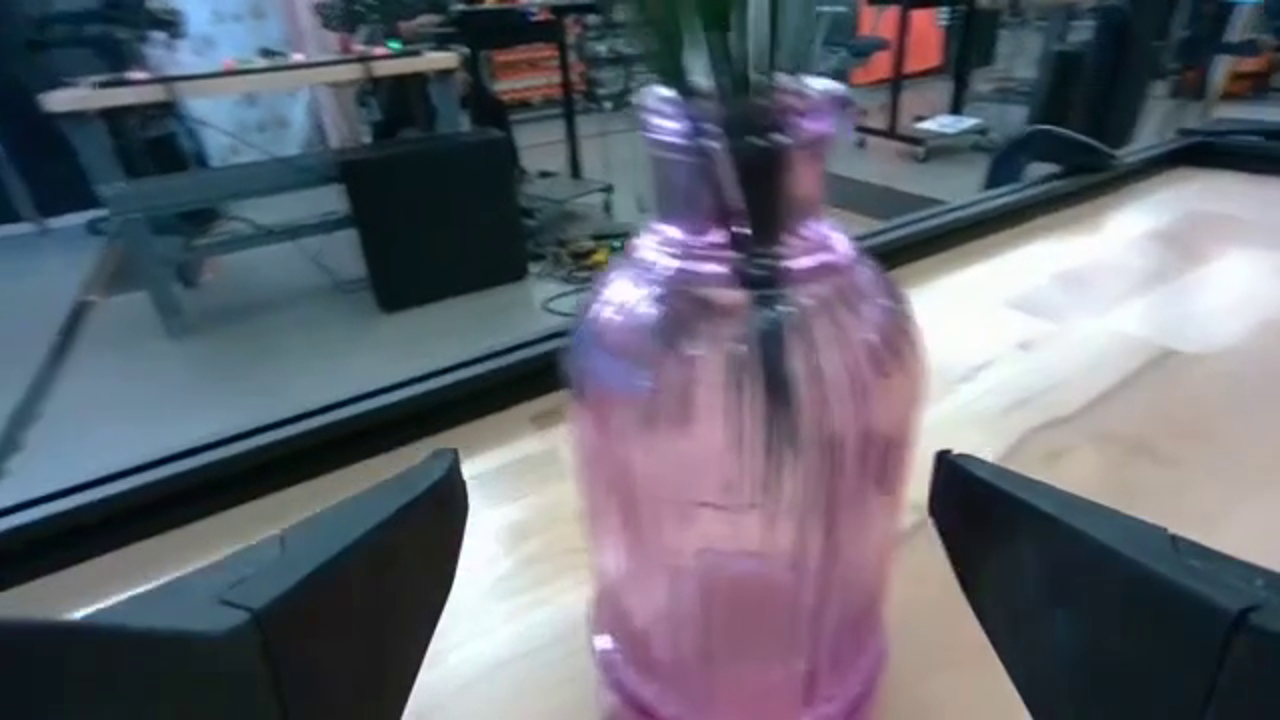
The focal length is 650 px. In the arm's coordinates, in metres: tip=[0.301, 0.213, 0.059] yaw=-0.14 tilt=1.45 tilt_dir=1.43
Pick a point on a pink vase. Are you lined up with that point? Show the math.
Pink vase: pixel (741, 403)
Spot straight below the gripper: (705, 479)
Gap right in the picture ≈ 0.004 m
Gap up in the picture ≈ -0.008 m (measured parallel to the ground, though from here the point appears above the landing spot)
Picture right, in the arm's axes = (cos(yaw), sin(yaw)) = (cos(-0.14), sin(-0.14)) = (0.990, -0.140)
Picture up, in the arm's axes = (-sin(yaw), cos(yaw)) = (0.140, 0.990)
Move = gap right × picture right + gap up × picture up = 0.004 × (0.990, -0.140) + (-0.008) × (0.140, 0.990) = (0.003, -0.008) m
Goal = tip + move = (0.301, 0.213) + (0.003, -0.008) = (0.304, 0.205) m
Distance to move = √(0.003² + (-0.008)²) = 0.009 m
Lined up (within 0.02 m)? 0.009 < 0.02, so yes
